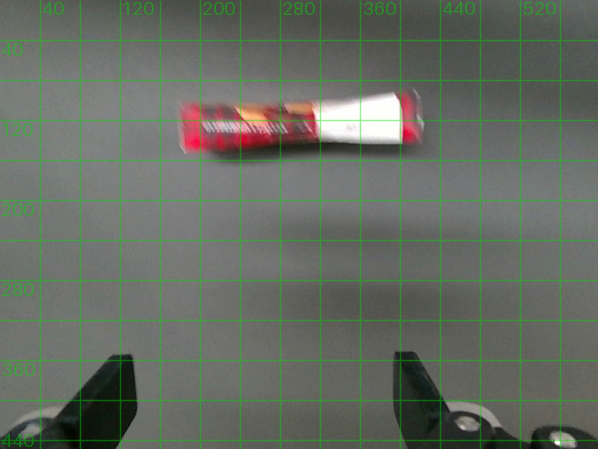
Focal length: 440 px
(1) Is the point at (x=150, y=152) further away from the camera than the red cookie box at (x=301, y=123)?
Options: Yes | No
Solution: Yes
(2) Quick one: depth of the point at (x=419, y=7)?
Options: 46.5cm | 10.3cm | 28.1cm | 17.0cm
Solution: 46.5cm
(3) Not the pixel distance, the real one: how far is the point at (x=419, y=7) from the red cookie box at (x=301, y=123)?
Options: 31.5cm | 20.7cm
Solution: 20.7cm
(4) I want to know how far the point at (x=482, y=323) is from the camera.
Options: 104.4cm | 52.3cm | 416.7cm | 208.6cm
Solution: 52.3cm
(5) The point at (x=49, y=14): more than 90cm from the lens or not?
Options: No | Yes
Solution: No
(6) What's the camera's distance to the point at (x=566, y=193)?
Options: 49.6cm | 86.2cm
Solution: 49.6cm
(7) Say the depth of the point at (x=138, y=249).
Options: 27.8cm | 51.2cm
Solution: 51.2cm
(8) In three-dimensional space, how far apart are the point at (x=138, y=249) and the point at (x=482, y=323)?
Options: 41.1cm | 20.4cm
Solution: 41.1cm
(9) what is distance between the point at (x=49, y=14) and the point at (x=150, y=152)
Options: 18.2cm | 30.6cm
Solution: 18.2cm
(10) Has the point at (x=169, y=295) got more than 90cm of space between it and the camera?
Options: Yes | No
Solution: No
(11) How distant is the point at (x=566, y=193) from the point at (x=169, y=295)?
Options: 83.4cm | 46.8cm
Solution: 46.8cm
